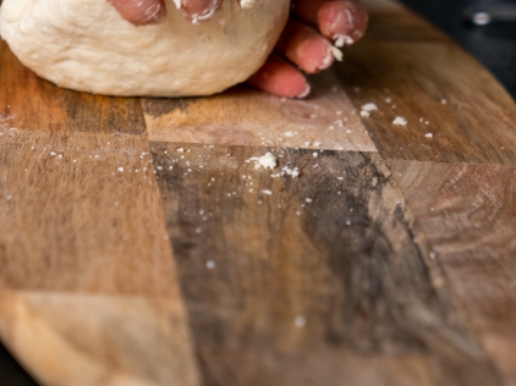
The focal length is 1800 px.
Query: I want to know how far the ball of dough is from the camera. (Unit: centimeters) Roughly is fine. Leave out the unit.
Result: 77
